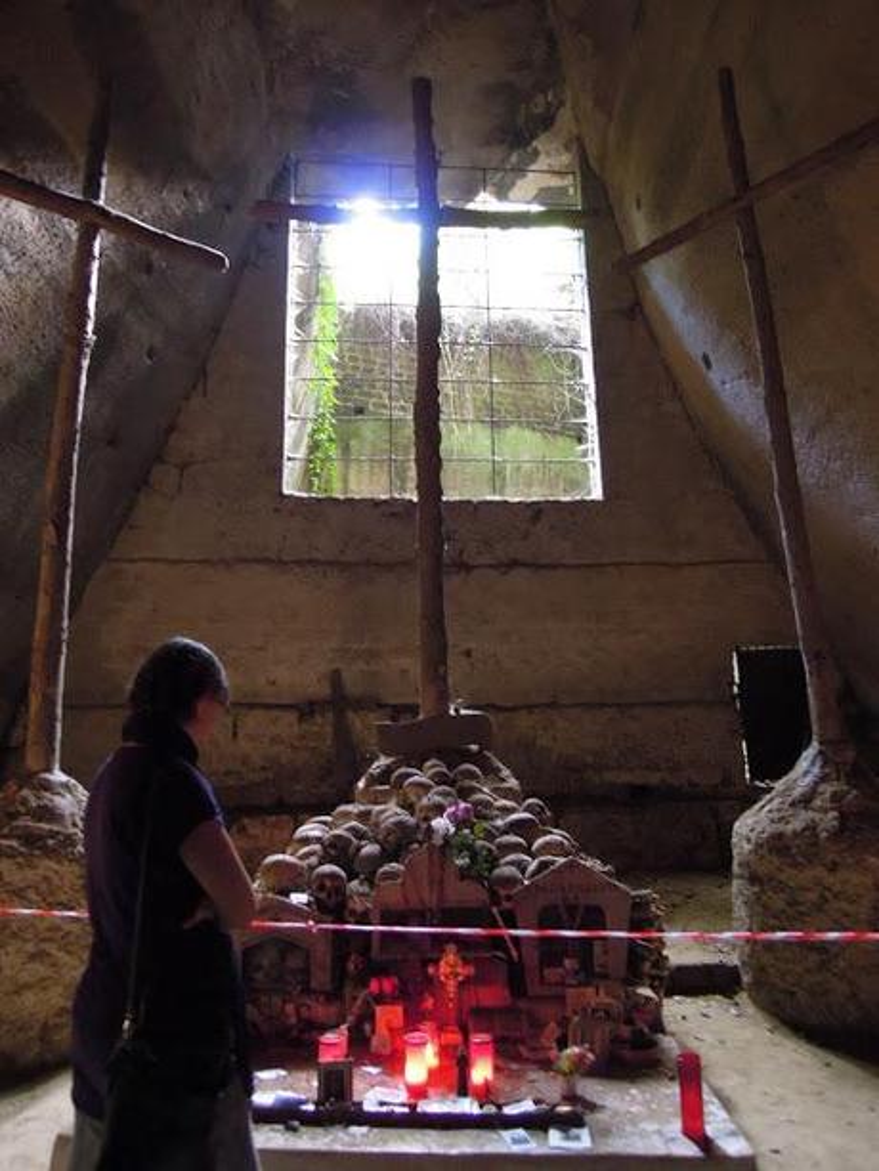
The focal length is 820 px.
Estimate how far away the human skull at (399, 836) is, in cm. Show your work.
Opposite edges: (398, 813), (398, 859)
Actual span ≈ 22.3 cm
Span in the image = 859 - 813 = 46 px
Distance from the camera = focal length × actual span / span in the image = 820 × 22.3 / 46 = 397.5 cm
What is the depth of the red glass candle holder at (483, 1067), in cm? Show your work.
Opposite edges: (481, 1032), (481, 1102)
Actual span ≈ 25.6 cm
Span in the image = 1102 - 1032 = 70 px
Distance from the camera = focal length × actual span / span in the image = 820 × 25.6 / 70 = 299.9 cm
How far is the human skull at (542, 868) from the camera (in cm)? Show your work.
Opposite edges: (526, 881), (562, 857)
Actual span ≈ 19.4 cm
Span in the image = √((562 - 526)² + (881 - 857)²) = 43 px
Distance from the camera = focal length × actual span / span in the image = 820 × 19.4 / 43 = 370.0 cm
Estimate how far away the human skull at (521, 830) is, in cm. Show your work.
Opposite edges: (506, 820), (540, 834)
Actual span ≈ 18.5 cm
Span in the image = √((540 - 506)² + (834 - 820)²) = 37 px
Distance from the camera = focal length × actual span / span in the image = 820 × 18.5 / 37 = 410.0 cm
